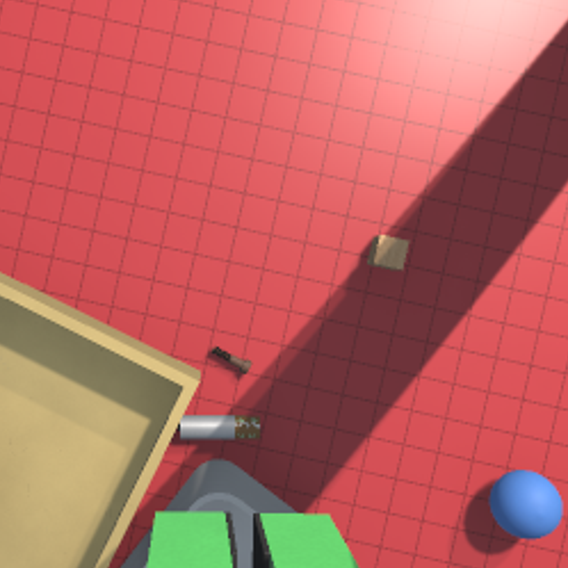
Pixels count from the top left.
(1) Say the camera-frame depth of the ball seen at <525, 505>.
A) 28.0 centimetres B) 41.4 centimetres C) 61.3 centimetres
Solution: B)
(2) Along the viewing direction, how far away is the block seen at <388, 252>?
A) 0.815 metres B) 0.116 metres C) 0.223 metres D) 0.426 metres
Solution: D)
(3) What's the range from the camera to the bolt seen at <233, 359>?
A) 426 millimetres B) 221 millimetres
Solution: A)
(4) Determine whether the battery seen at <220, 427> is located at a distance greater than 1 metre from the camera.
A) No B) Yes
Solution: A)
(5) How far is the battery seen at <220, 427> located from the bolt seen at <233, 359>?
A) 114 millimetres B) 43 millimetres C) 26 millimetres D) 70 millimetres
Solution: B)
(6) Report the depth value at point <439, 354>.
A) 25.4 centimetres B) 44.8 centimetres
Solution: B)
